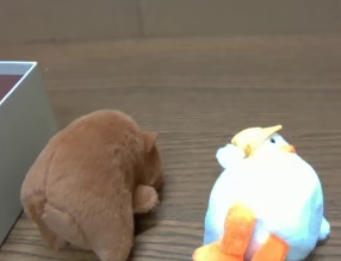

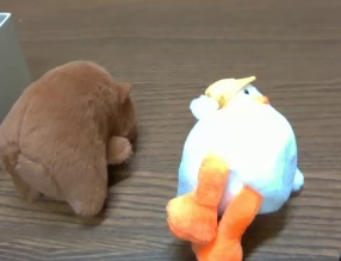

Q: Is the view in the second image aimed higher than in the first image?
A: no
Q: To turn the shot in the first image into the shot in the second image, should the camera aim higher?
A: no
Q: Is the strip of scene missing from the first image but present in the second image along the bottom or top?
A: bottom
